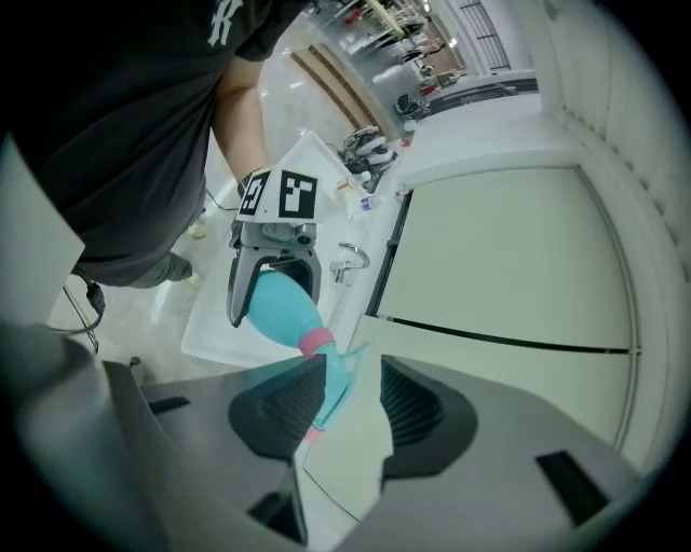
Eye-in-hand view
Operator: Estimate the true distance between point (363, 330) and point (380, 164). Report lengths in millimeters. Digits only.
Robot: 2228
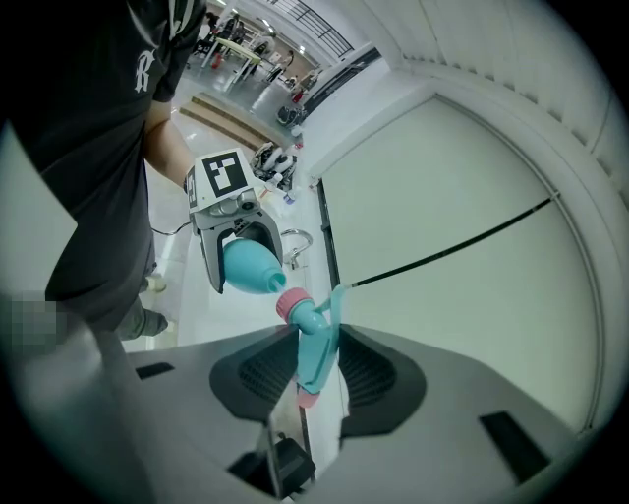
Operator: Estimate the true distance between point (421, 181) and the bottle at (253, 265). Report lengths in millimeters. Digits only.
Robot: 1531
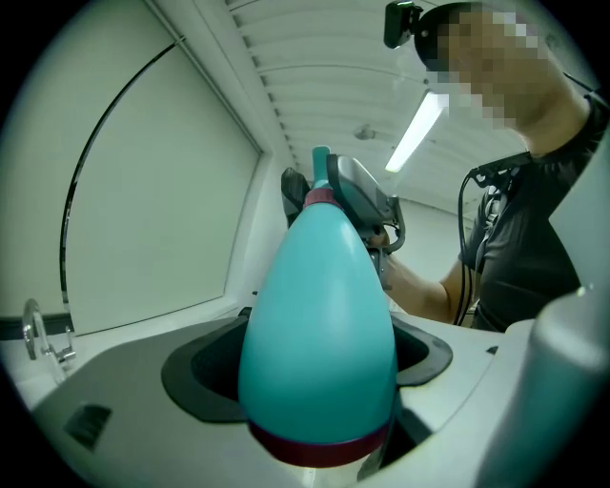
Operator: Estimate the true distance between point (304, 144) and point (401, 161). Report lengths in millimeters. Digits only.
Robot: 1508
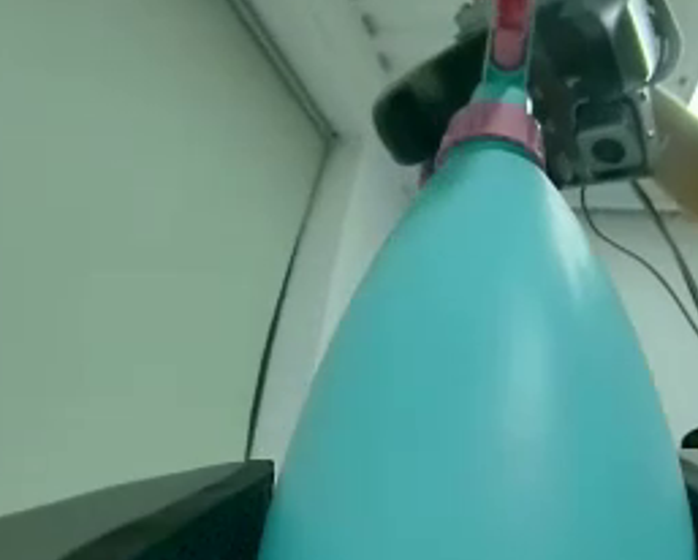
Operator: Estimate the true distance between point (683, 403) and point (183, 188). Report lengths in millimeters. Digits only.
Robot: 2802
